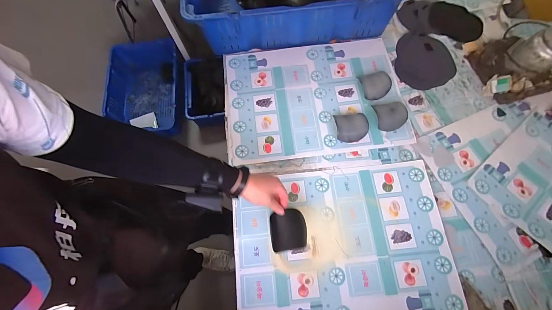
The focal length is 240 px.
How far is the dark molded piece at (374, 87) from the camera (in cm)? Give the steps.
Endpoints: (362, 90), (391, 80)
Physical size: about 9.2 cm
Apparent size = sqrt((391 - 362)^2 + (90 - 80)^2) = 31 px
Distance from the camera = focal length * physical size / apparent size = 240 * 9.2 / 31 = 71.2 cm
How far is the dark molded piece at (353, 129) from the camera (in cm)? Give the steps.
Endpoints: (336, 127), (369, 127)
Physical size: about 9.3 cm
Apparent size = 369 - 336 = 33 px
Distance from the camera = focal length * physical size / apparent size = 240 * 9.3 / 33 = 67.6 cm
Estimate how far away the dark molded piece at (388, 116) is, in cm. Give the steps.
Endpoints: (375, 113), (408, 113)
Physical size: about 9.4 cm
Apparent size = 408 - 375 = 33 px
Distance from the camera = focal length * physical size / apparent size = 240 * 9.4 / 33 = 68.4 cm
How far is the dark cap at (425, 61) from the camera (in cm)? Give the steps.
Endpoints: (394, 66), (456, 66)
Physical size: about 20.9 cm
Apparent size = 456 - 394 = 62 px
Distance from the camera = focal length * physical size / apparent size = 240 * 20.9 / 62 = 80.9 cm
